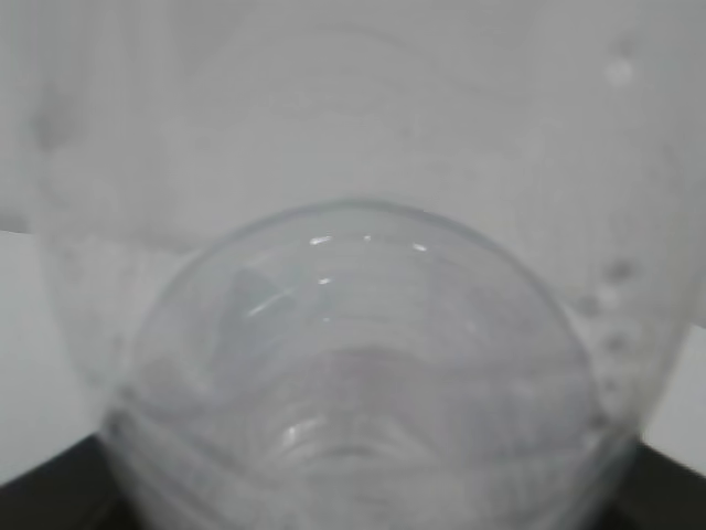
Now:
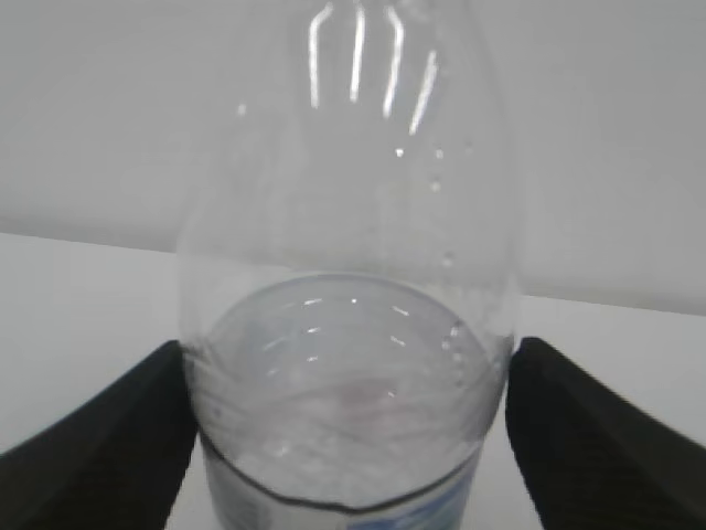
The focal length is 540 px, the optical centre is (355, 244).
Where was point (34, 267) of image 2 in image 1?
[86, 268]
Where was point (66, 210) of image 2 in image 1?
[108, 223]
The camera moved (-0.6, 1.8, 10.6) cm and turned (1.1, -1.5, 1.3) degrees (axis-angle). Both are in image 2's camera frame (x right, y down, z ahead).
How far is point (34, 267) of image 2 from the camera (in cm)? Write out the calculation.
In image 1: (86, 268)
Lens distortion: small
Corrected for the turn = (86, 268) rotated by (-1.1, 1.5, -1.3) degrees = (104, 284)
Parallax in x = 104 - 34 = 70 px
Pixels from centre = 104 - 355 = -251 px
Depth = (focal length × move right - pixels from centre × move ahead) / parallax = (540 × (-0.6) - (-251) × 10.6) / 70 = (-324 - (-2660.6)) / 70 = 2336.6 / 70 = 33.4 cm
